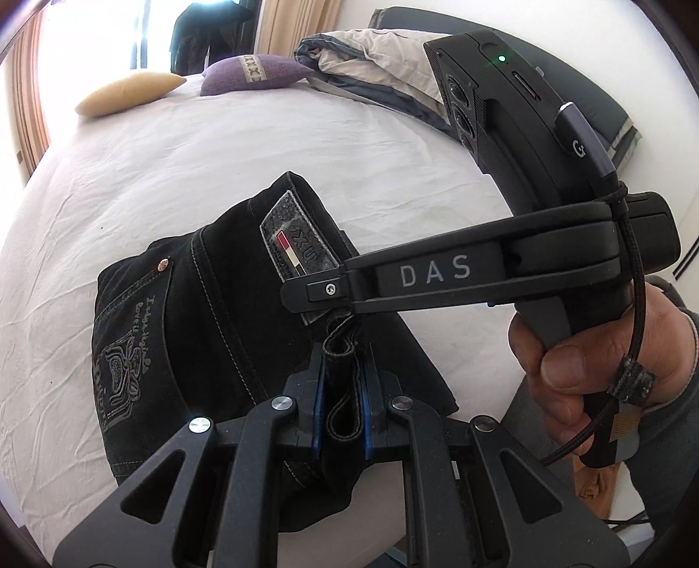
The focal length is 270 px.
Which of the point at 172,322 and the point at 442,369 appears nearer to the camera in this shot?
the point at 172,322

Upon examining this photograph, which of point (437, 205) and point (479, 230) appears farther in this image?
point (437, 205)

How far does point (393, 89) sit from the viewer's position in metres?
0.845

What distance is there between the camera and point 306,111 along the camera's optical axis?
713 millimetres

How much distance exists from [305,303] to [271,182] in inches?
14.06

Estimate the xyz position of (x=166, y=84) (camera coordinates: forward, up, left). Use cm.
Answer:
(62.6, 70.7, 62.9)

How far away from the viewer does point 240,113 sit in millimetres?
617

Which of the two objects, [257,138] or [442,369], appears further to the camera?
[257,138]

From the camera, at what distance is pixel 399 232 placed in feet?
1.353

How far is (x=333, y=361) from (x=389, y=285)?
3.3cm

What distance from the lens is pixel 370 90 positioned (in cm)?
87.7

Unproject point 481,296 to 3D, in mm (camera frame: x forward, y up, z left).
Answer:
(71, -4, -39)

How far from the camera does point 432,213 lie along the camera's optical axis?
1.560 feet

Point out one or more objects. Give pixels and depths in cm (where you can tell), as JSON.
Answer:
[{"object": "yellow pillow", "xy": [127, 93]}, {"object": "pants", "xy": [184, 332], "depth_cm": 15.6}, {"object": "white bed sheet", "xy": [175, 149], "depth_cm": 44.0}, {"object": "purple cushion", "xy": [254, 72], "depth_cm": 76.8}]

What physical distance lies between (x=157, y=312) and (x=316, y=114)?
757mm

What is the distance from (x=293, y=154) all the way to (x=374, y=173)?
0.168 metres

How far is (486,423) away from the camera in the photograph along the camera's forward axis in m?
0.062

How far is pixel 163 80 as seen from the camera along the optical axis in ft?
2.004
